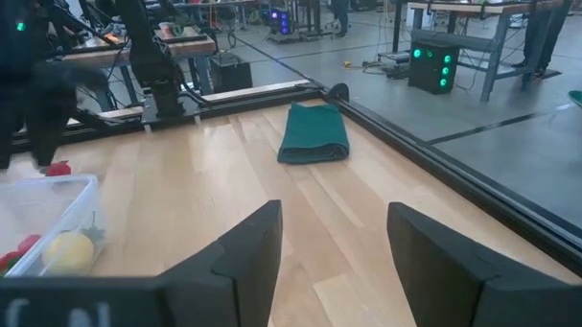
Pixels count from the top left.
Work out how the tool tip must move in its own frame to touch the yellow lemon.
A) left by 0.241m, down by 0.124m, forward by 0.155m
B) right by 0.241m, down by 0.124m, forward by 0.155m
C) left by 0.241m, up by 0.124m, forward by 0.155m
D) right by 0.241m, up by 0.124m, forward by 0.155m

A)

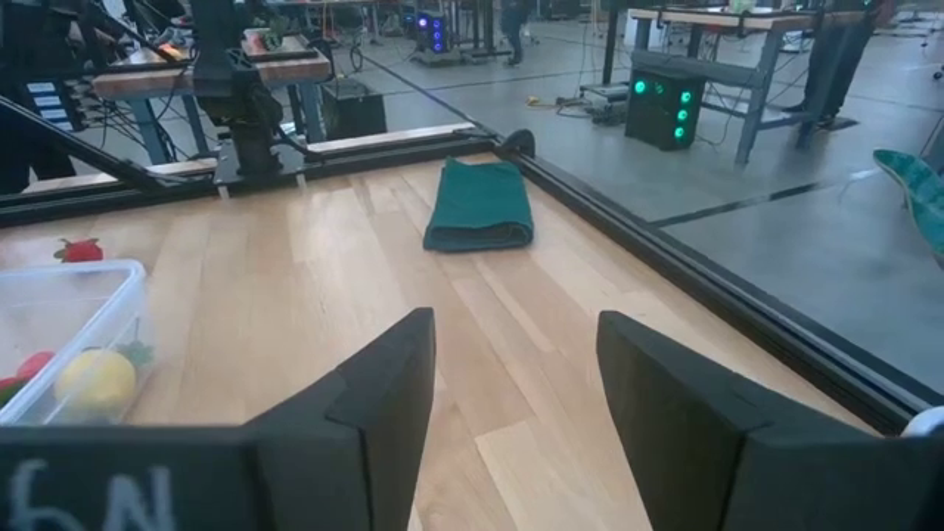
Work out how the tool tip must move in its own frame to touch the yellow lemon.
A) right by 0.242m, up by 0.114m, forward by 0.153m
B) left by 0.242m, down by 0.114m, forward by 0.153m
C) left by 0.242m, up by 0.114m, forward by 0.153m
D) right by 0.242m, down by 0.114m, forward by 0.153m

B)

